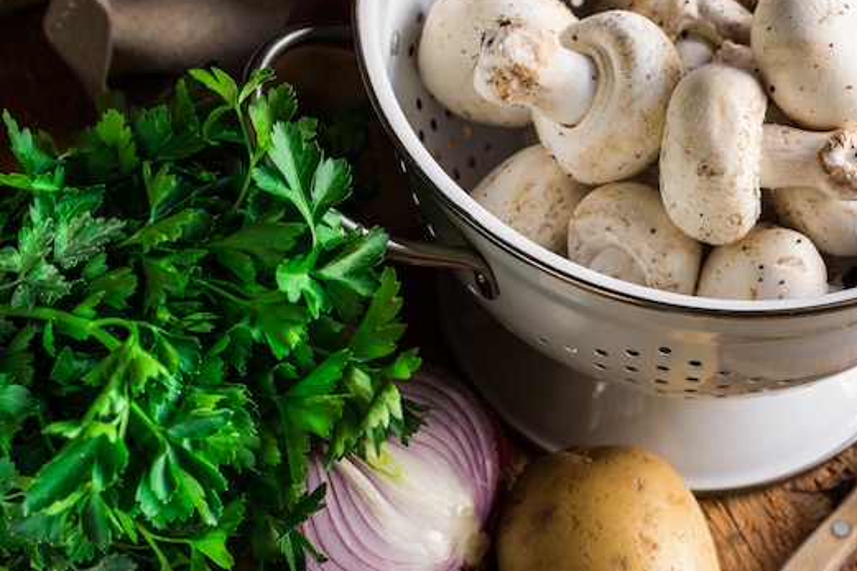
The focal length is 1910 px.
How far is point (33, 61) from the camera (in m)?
0.72
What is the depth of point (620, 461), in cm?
57.4
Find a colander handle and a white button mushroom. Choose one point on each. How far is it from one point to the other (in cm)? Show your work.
Colander handle: at (395, 246), depth ~ 53.1 cm
White button mushroom: at (747, 155), depth ~ 52.6 cm
Gap across the image ~ 10.0 cm
Depth gap = 53.1 - 52.6 = 0.5 cm
Distance = sqrt(gap across the image**2 + depth gap**2) = sqrt(10.0**2 + 0.5**2) = 10.0 cm
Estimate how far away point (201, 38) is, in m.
0.71
